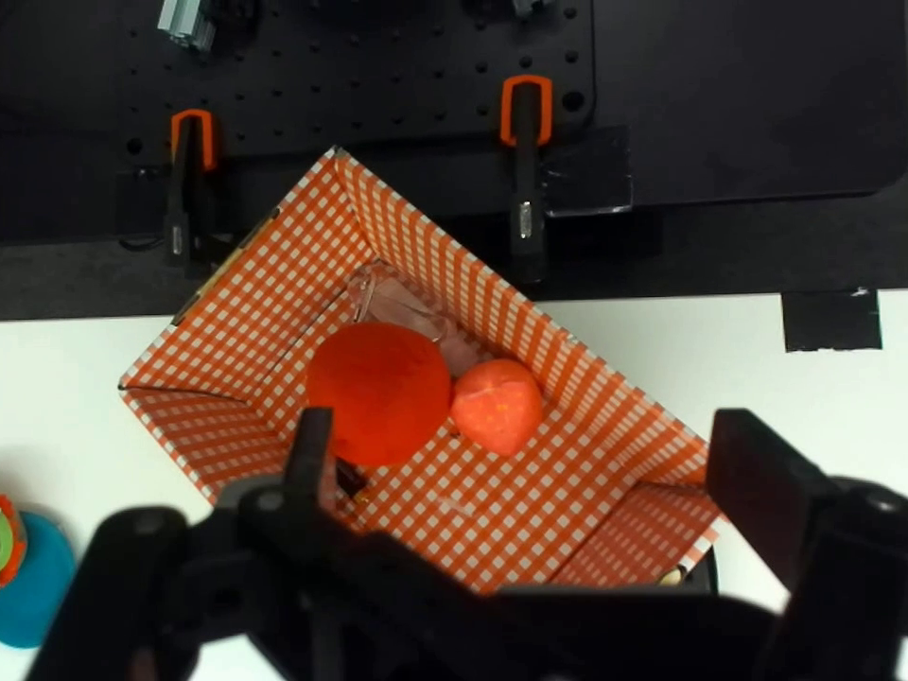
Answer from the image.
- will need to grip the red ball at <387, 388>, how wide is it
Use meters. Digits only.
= 0.077
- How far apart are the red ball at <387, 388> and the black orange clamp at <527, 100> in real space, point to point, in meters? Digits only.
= 0.180
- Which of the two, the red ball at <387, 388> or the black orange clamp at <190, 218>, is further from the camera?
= black orange clamp
